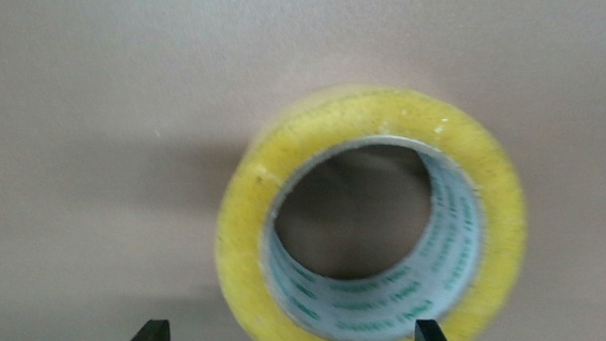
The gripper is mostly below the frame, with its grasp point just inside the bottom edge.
Please say distance from gripper finger tip until the tape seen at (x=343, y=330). Roughly is fine. Don't use digits. Answer: twenty-two millimetres
